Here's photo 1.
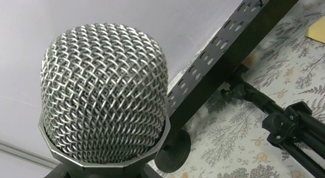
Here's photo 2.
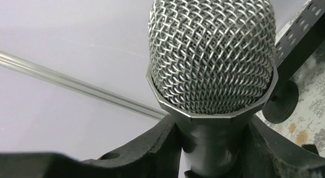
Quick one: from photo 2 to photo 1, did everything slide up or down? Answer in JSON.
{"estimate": "down"}

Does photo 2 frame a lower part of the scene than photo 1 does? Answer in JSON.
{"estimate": "yes"}

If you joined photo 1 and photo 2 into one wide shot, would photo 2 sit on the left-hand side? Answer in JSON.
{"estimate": "yes"}

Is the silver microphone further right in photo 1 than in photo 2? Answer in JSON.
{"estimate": "no"}

